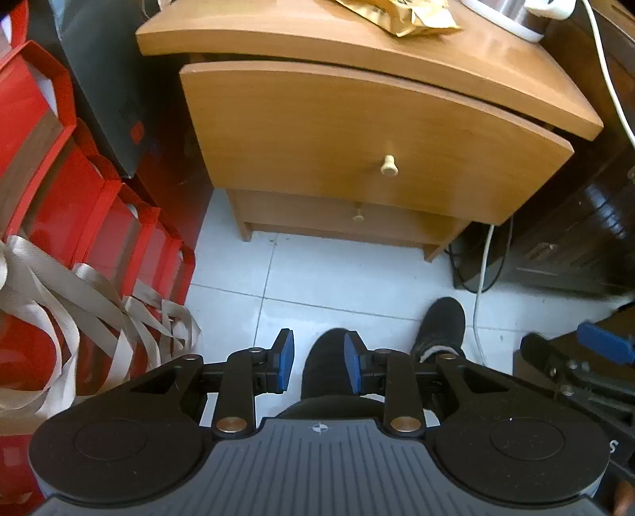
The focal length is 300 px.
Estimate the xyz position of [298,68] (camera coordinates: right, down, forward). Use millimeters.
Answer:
(-15, -150, 188)

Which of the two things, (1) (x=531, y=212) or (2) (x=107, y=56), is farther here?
(1) (x=531, y=212)

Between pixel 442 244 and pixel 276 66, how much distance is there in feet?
1.56

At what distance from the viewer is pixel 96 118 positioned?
0.660ft

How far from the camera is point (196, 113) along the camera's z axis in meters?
0.23

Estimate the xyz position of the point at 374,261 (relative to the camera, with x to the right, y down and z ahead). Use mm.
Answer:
(120, -11, 632)

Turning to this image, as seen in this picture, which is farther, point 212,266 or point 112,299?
point 212,266

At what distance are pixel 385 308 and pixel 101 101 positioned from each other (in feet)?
1.92

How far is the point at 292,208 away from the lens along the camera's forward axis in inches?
18.17

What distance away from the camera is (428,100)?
19.9 cm

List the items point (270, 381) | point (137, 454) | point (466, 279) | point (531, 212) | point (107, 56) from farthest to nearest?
point (466, 279) > point (531, 212) > point (107, 56) > point (270, 381) > point (137, 454)

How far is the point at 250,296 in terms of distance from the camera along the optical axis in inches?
23.10

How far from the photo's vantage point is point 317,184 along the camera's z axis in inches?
12.73

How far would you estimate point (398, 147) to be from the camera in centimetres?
25.5

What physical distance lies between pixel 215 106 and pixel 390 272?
0.50 meters

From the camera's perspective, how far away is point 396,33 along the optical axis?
16.3 centimetres

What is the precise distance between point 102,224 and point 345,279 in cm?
46.0

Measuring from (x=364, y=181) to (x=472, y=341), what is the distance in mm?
471

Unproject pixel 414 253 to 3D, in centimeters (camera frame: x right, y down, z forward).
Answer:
(21.5, -3.0, 64.5)

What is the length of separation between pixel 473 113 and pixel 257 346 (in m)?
0.52

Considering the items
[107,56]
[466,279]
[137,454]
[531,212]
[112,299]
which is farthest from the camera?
[466,279]

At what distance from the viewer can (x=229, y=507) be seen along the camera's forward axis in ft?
0.12
